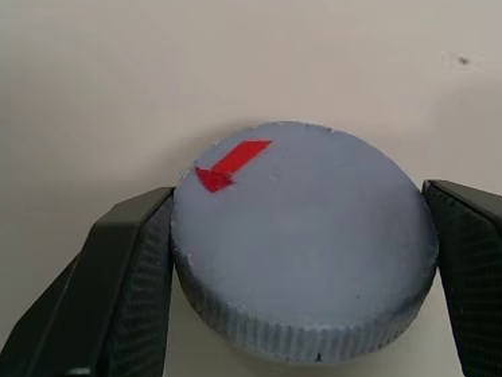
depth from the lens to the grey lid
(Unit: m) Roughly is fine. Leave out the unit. 0.09
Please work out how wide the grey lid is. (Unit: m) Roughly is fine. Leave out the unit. 0.04
